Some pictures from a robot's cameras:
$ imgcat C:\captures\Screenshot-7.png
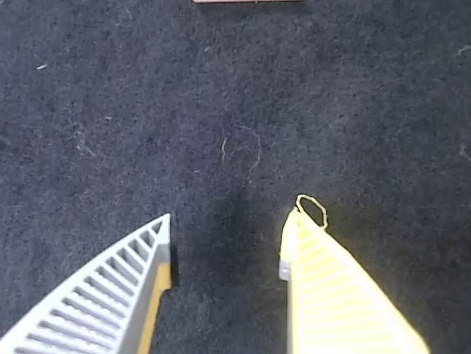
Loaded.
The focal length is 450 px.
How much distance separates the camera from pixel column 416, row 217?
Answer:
It's roughly 13.6 cm from the lens.
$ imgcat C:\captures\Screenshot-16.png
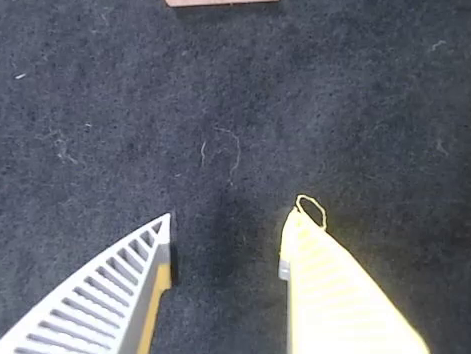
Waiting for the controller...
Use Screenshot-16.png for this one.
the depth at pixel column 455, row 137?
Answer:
13.3 cm from the camera.
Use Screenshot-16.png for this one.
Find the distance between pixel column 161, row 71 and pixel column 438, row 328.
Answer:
Approximately 11.5 cm.
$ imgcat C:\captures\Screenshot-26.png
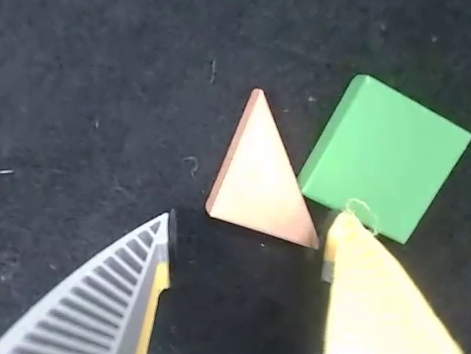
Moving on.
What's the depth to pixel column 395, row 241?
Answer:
About 13.7 cm from the camera.
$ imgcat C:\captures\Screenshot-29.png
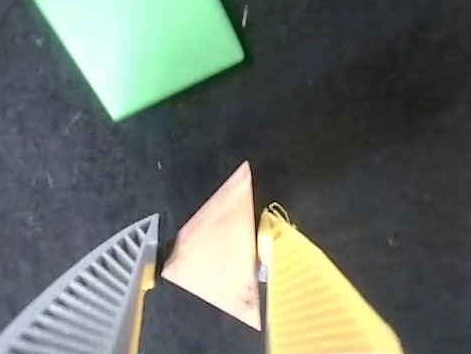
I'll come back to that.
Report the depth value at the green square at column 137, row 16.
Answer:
Depth: 10.3 cm.
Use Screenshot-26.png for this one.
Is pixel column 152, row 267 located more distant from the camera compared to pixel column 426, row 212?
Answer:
No.
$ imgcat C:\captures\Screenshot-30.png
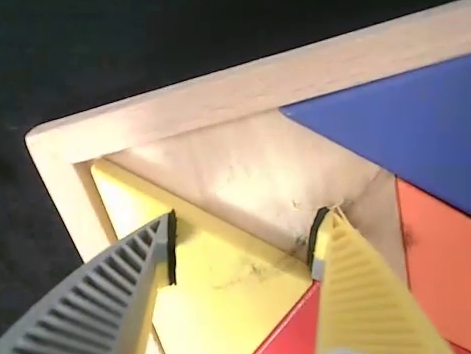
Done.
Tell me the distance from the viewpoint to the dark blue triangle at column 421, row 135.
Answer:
Roughly 13.2 cm.
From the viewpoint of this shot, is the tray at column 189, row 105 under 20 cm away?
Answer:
Yes.
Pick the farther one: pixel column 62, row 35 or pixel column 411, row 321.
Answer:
Pixel column 62, row 35 is deeper.
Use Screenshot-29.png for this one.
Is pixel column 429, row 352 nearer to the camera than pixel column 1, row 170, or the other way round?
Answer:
Pixel column 1, row 170 is nearer.
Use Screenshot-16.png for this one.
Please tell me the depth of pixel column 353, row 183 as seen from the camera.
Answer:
Maybe 13.8 cm.
